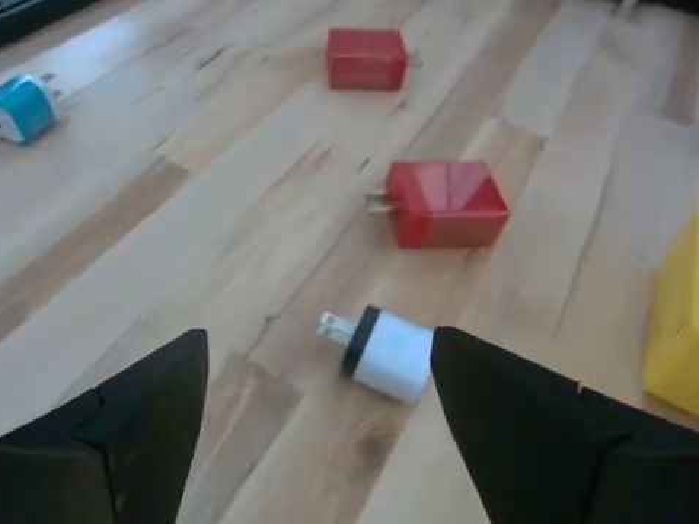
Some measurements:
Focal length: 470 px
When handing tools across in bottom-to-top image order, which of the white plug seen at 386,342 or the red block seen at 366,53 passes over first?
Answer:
the white plug
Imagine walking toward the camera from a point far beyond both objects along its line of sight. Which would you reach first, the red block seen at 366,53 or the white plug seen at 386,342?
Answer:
the red block
